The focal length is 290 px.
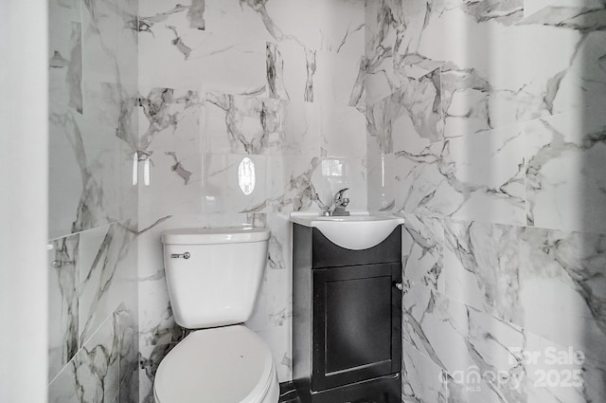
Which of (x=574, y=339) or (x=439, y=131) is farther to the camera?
(x=439, y=131)

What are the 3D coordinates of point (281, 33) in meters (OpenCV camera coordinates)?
(-0.11, -0.89, 1.56)

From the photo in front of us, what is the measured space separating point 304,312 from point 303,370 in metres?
0.27

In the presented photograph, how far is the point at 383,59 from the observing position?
153cm

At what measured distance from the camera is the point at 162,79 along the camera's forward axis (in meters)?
1.39

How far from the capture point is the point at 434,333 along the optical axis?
1180mm

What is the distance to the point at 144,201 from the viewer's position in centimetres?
136

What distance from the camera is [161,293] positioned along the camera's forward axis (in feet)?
4.55

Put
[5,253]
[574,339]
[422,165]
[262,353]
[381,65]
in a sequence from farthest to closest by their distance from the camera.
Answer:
[381,65]
[422,165]
[262,353]
[574,339]
[5,253]

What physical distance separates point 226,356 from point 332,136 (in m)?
1.17

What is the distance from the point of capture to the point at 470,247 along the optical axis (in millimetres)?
1015

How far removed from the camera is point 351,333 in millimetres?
1307

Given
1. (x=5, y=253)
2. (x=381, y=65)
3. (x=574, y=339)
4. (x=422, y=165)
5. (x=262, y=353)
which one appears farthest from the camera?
(x=381, y=65)

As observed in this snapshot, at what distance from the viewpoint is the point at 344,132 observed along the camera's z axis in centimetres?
166

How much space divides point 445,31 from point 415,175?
57 cm

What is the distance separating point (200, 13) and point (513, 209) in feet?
5.13

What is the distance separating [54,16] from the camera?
645 mm

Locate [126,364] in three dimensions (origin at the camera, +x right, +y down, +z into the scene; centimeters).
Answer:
(-72, 66, 119)

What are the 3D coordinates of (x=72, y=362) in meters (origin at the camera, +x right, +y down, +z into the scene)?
(-0.57, 0.40, 0.73)

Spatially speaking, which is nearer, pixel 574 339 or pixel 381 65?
pixel 574 339

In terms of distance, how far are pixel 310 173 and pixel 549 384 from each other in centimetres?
121

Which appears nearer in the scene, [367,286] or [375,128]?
[367,286]

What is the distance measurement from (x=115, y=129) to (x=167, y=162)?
33cm
